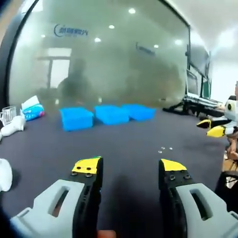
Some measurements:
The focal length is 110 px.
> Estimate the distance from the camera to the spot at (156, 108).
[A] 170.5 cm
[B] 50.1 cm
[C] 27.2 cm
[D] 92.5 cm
[D] 92.5 cm
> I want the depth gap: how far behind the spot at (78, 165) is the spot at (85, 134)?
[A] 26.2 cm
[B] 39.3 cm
[A] 26.2 cm
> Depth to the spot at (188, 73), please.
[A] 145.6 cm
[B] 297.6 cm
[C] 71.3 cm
[C] 71.3 cm
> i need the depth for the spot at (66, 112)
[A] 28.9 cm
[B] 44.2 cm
[B] 44.2 cm
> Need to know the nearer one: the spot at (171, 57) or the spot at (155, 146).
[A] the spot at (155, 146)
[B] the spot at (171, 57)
[A] the spot at (155, 146)
